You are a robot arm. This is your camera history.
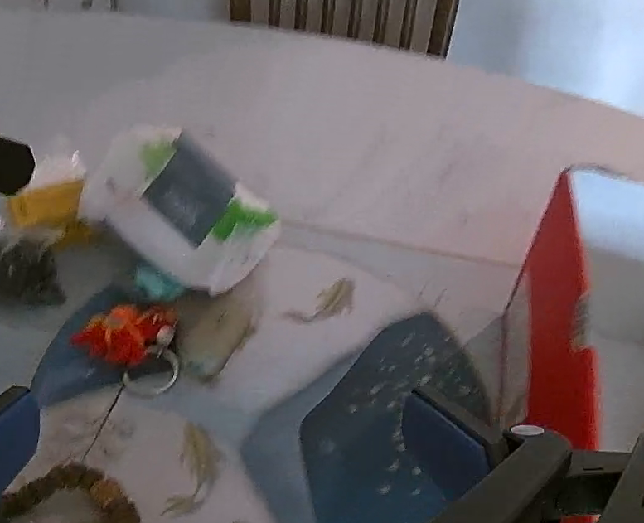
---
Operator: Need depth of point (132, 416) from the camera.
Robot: Around 29.9 centimetres.
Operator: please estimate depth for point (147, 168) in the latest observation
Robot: Around 33.7 centimetres.
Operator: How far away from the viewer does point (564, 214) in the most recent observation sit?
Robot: Around 29.6 centimetres.
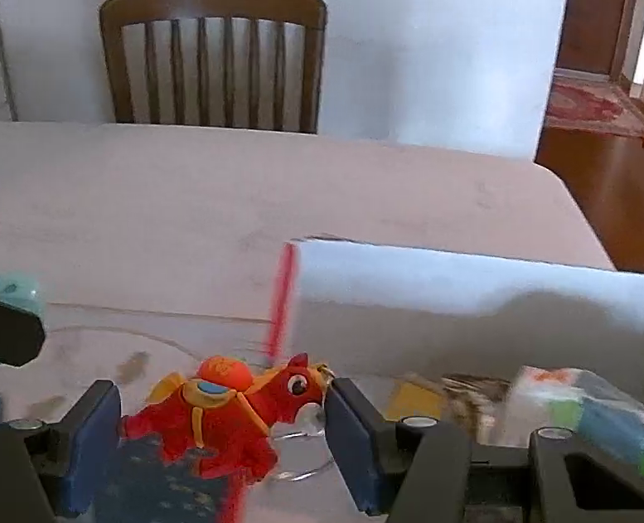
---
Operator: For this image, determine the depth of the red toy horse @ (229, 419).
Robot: Around 14.1 centimetres.
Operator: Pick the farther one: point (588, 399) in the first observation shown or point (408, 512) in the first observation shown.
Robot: Point (408, 512) in the first observation shown.
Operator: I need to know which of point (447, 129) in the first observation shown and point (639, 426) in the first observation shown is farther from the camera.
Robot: Point (447, 129) in the first observation shown.
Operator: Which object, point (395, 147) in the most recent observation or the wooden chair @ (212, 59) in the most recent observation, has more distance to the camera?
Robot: The wooden chair @ (212, 59) in the most recent observation.
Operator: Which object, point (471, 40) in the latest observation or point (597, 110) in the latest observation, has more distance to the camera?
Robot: Point (597, 110) in the latest observation.
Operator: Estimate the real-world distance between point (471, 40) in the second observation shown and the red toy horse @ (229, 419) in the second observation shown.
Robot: Around 132.5 centimetres.
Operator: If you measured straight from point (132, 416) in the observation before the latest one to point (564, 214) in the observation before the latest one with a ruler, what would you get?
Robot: Around 24.1 centimetres.
